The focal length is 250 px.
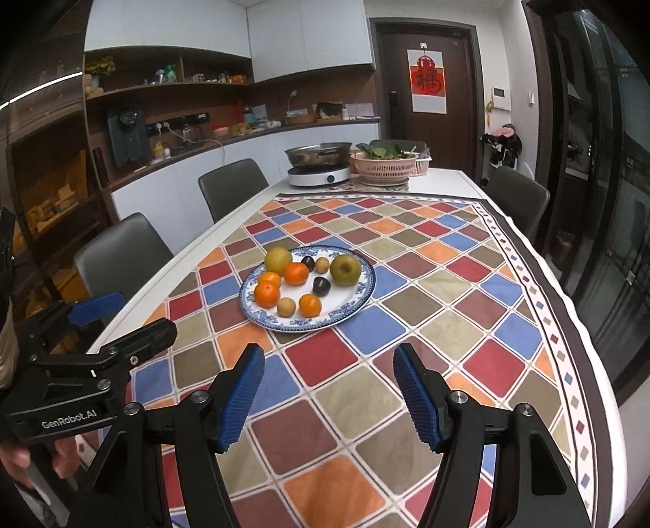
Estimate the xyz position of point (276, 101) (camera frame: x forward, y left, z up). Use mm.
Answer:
(1885, 488, 1676)

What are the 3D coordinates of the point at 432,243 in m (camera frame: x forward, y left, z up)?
(0.477, -0.212, 0.076)

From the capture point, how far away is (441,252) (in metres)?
0.444

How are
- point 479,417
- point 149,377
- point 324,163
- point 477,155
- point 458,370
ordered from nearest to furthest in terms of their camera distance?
point 479,417
point 458,370
point 149,377
point 324,163
point 477,155

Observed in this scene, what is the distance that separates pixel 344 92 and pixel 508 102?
1.489 metres

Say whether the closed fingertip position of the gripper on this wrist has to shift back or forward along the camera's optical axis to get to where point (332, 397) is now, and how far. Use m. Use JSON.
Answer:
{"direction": "forward", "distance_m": 0.114}

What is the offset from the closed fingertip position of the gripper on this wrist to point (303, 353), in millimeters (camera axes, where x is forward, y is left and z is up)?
(166, 32, -53)

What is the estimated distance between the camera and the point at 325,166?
0.844 metres

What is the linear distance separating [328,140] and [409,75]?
3.487 ft

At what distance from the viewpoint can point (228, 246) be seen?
1.848 ft

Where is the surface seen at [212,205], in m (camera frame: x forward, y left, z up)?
(0.883, 0.460, 0.295)

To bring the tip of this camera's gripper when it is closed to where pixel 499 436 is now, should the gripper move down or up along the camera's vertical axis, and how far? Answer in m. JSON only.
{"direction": "down", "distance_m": 0.018}

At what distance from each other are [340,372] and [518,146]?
7.279ft

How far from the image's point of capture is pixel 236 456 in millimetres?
190

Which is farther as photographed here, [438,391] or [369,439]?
[369,439]

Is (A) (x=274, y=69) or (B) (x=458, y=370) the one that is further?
(A) (x=274, y=69)

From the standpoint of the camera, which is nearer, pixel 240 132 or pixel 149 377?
pixel 149 377

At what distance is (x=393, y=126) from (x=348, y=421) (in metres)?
2.442

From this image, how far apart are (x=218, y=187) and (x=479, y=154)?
2141 mm

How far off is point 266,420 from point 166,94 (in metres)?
1.900

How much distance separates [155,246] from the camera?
0.791m

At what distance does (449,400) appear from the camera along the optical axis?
73 mm

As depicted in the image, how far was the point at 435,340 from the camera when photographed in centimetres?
28.6

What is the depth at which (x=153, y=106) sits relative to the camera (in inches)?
40.28

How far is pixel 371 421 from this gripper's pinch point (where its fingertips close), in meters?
0.139

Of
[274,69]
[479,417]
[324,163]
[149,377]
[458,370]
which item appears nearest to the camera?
[479,417]

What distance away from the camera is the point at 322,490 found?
16.2 cm
